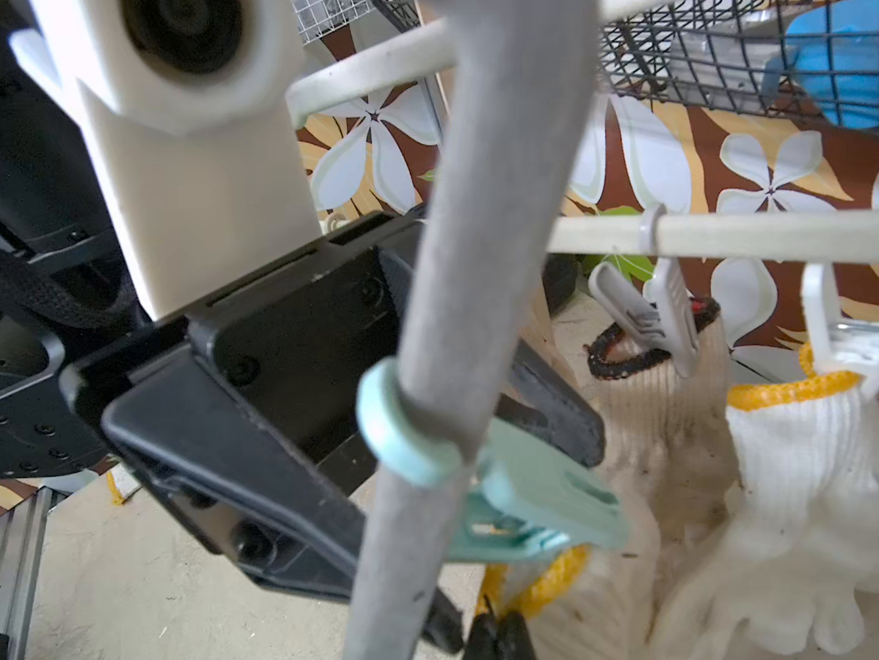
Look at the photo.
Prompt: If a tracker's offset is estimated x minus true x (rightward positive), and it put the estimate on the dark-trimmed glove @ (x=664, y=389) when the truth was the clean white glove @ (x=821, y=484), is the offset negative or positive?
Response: negative

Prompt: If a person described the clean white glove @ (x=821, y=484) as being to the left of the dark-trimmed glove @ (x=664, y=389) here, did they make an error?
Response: yes

